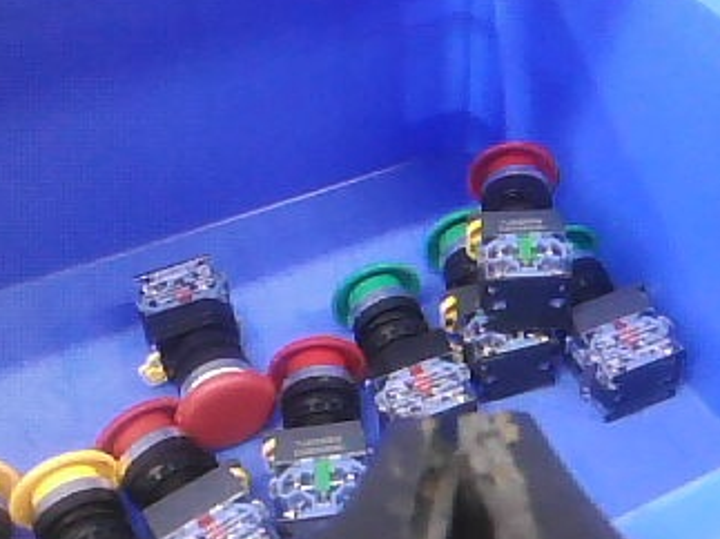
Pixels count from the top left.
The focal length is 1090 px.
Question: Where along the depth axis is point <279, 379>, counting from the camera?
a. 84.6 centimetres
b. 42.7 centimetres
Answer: b. 42.7 centimetres

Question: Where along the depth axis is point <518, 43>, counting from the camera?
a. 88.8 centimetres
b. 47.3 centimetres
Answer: b. 47.3 centimetres

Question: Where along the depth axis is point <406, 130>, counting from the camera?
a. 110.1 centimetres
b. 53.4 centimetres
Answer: b. 53.4 centimetres

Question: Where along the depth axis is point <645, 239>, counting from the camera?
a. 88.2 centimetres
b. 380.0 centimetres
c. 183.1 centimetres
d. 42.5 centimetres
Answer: d. 42.5 centimetres

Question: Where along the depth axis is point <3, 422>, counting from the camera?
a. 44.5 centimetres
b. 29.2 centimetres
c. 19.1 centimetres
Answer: a. 44.5 centimetres

